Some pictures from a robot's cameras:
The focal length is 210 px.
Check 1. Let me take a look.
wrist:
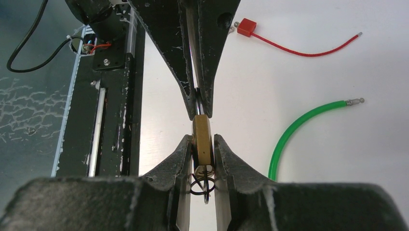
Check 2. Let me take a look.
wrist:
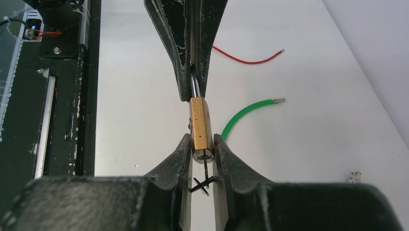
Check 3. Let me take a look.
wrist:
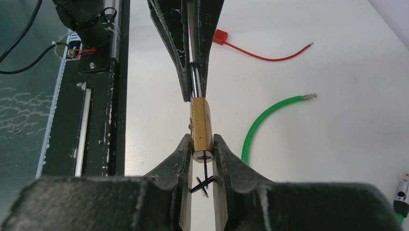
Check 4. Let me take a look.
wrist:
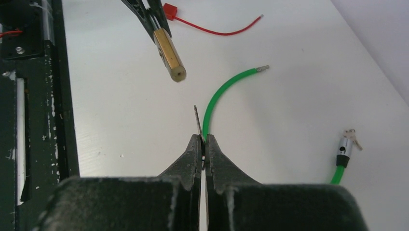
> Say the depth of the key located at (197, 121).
15.8 inches
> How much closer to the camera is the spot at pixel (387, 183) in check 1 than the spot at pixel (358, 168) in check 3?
2.7 inches
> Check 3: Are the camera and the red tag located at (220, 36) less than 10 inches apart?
Nope
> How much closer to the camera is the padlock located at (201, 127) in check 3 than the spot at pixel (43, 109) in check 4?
10.4 inches
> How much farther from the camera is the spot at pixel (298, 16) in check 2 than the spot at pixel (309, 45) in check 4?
5.1 inches
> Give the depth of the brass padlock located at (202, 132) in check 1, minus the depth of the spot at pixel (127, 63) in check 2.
-13.5 inches
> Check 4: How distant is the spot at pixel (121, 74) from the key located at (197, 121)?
7.3 inches
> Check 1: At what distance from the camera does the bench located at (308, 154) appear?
13.5 inches
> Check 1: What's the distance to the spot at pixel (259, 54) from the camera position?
17.1 inches
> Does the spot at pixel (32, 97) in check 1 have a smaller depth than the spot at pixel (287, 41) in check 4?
Yep
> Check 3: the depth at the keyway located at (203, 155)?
4.3 inches
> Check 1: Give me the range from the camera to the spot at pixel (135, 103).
16.5 inches
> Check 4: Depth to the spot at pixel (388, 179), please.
15.8 inches
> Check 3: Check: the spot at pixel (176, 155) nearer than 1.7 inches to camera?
Nope
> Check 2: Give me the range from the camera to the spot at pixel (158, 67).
18.6 inches
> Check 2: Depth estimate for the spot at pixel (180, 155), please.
4.0 inches
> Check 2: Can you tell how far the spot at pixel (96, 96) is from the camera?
16.6 inches
